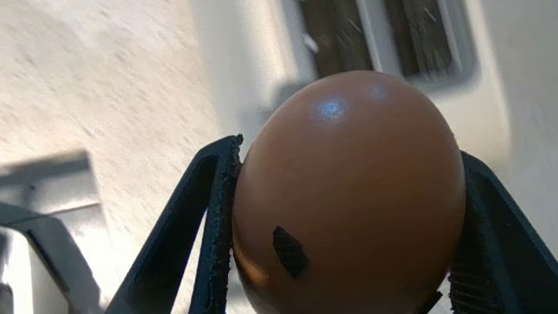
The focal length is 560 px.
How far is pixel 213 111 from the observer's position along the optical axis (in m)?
0.412

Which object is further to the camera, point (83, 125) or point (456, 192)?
point (83, 125)

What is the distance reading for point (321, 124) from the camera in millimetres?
92

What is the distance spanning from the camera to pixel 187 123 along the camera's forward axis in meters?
0.406

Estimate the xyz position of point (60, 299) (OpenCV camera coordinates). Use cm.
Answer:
(-15.4, 10.1, 38.8)

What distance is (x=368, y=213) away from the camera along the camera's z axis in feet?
0.286

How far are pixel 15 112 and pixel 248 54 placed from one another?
19.6cm

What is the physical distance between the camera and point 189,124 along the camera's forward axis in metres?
0.407

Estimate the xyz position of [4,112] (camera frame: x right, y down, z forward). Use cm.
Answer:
(-18.5, -2.9, 37.9)

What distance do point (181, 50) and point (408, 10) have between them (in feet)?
0.629

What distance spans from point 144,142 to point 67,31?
93 millimetres

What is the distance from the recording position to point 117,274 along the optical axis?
38.4 cm

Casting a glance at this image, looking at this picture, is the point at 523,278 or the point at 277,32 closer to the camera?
the point at 523,278

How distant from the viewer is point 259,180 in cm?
9.5

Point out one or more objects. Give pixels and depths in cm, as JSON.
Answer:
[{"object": "brown egg", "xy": [348, 208], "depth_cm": 8.7}]

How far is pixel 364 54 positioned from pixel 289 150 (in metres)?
0.185

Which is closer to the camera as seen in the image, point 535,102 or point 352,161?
point 352,161

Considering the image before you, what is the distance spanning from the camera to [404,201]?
0.089 m
